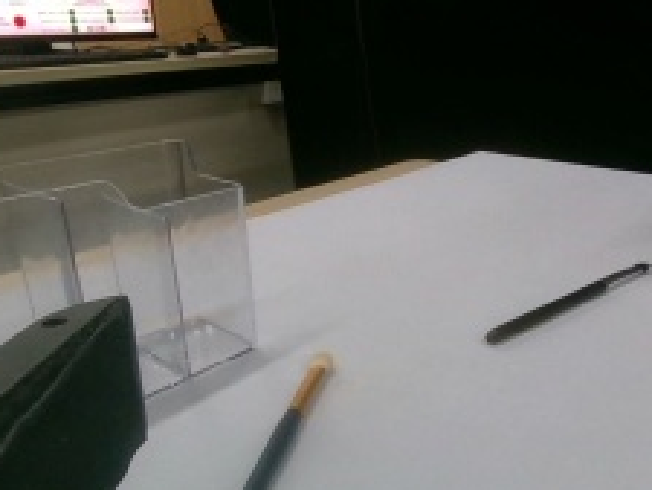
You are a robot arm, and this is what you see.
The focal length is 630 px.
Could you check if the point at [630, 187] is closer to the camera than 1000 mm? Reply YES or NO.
YES.

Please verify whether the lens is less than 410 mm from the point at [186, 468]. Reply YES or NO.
YES.

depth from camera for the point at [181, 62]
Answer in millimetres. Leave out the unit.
1624

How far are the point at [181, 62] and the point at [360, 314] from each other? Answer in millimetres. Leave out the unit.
1407

